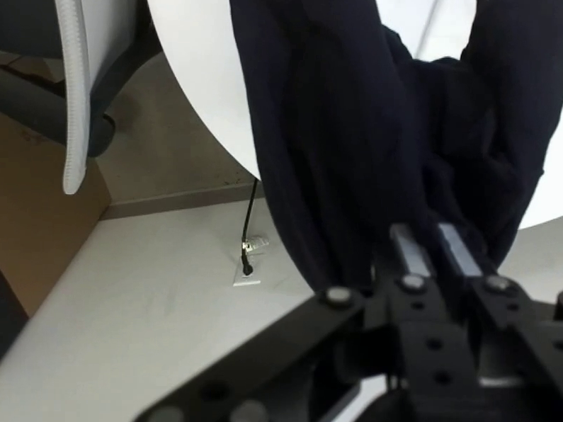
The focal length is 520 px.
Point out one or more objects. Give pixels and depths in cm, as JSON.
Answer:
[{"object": "chair", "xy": [76, 74], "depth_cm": 48.4}]

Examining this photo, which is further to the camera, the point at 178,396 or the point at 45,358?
the point at 45,358

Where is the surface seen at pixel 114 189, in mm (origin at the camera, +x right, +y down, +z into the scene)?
(-554, -73, 1791)

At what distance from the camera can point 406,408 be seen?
88mm

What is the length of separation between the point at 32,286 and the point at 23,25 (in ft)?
2.09

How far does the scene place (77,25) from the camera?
0.45 meters

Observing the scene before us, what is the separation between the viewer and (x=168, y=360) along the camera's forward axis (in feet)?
3.60

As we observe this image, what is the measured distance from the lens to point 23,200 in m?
1.33

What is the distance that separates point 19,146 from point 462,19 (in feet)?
3.61

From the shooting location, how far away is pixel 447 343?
0.10 metres

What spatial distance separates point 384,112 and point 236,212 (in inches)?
54.04

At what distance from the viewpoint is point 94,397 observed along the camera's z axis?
1.07m

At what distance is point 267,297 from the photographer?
3.890ft

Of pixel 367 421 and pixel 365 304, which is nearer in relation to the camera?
pixel 367 421

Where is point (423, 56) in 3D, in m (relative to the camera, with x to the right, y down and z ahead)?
(0.206, -0.226, 0.738)

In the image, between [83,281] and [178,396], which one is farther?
[83,281]

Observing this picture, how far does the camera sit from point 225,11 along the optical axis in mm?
755

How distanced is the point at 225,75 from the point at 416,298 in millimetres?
732
